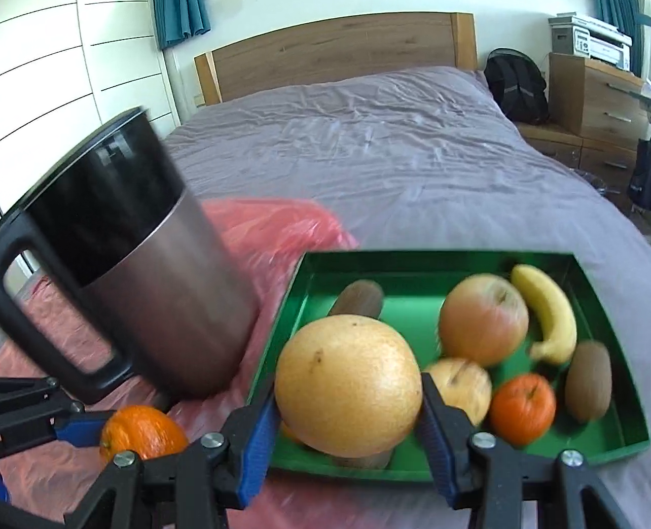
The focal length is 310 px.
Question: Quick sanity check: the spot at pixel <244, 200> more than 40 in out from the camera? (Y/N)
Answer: N

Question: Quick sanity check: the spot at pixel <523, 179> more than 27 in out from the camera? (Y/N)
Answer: N

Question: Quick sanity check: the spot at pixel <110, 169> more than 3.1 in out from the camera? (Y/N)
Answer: Y

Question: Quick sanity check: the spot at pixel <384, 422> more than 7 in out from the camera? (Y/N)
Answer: N

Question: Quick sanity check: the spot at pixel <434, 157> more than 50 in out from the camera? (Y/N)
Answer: N

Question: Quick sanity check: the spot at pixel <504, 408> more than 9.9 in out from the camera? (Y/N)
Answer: N

